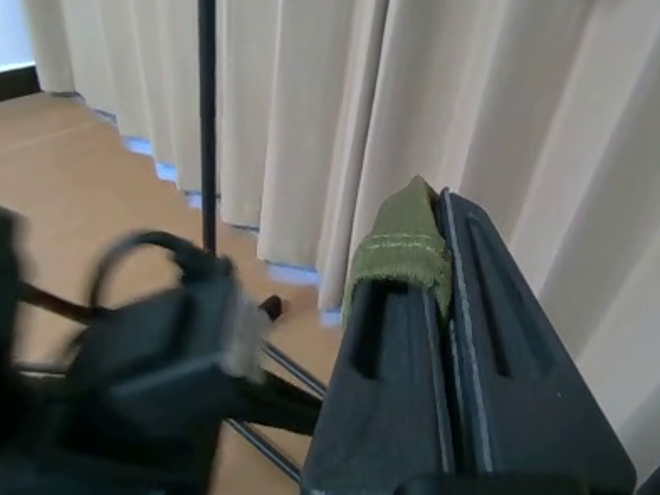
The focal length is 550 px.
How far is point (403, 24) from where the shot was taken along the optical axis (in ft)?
2.40

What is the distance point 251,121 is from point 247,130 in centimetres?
2.8

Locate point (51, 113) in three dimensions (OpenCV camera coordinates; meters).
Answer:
(-0.773, -0.378, 1.608)

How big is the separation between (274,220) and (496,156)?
0.51 m

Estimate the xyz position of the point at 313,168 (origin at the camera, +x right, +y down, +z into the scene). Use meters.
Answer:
(-0.028, -0.147, 1.023)

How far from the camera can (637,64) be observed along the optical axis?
0.62 meters

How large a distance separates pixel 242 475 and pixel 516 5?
2.793 feet

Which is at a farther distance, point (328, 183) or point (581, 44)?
point (328, 183)

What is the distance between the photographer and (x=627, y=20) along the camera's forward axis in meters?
0.60

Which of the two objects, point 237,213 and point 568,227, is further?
point 237,213

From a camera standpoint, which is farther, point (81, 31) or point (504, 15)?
point (81, 31)

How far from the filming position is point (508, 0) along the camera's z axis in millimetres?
622

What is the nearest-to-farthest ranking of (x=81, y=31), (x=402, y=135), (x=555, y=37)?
1. (x=555, y=37)
2. (x=402, y=135)
3. (x=81, y=31)

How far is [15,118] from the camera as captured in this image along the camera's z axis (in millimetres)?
1578

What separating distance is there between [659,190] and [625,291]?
0.614ft

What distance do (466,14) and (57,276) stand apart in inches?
37.88

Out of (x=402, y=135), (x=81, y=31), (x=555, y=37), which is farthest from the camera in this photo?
(x=81, y=31)

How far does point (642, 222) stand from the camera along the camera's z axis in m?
0.68

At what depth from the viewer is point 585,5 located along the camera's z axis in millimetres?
605

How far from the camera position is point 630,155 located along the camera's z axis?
659mm

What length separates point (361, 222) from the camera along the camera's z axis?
1.00 metres

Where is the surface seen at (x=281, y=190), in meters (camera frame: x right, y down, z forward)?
(-0.089, -0.109, 1.055)

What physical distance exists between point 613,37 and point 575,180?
20.2 centimetres
